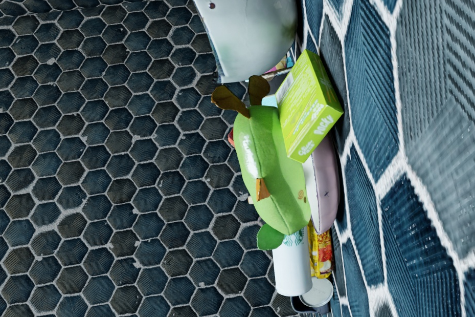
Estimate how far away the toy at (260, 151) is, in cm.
67.2
